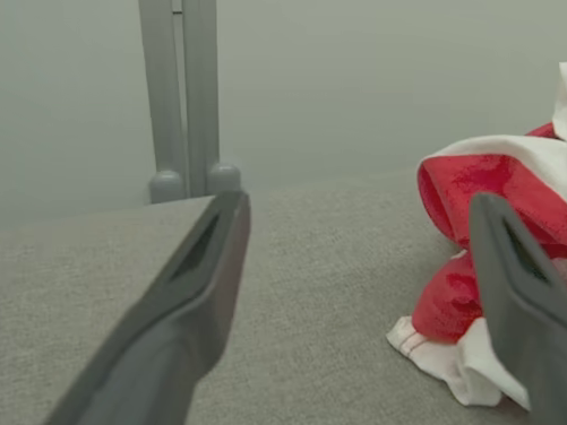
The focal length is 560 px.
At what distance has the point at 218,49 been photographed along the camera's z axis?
0.617 m

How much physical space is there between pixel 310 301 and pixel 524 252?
7.94 inches

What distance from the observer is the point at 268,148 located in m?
0.704

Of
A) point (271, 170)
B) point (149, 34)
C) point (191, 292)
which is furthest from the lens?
point (271, 170)

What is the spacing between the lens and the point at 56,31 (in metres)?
0.554

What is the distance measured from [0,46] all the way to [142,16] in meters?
0.136

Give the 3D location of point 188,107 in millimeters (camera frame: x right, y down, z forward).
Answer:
(-108, -121, 644)

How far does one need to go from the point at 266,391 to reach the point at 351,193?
184 millimetres

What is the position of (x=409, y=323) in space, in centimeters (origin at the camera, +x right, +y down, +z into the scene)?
(5.9, 5.2, 25.7)

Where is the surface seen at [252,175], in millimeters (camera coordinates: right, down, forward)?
(-38, -47, 714)

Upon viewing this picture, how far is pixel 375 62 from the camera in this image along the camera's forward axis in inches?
26.98

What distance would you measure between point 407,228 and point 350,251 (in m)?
0.048

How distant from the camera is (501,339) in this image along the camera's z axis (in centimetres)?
8.7

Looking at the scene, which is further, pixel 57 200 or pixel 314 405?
pixel 57 200

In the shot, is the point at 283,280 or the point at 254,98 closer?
the point at 283,280

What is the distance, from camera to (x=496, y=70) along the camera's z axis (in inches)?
29.61

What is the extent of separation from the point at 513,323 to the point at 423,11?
66.0 cm

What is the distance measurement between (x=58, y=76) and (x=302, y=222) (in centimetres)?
36.0

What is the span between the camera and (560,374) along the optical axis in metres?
0.071

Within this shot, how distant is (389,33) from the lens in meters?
0.669

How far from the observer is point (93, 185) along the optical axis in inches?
25.79

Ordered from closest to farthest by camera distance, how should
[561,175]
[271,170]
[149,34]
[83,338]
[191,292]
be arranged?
[191,292], [561,175], [83,338], [149,34], [271,170]

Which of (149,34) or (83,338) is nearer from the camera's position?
(83,338)
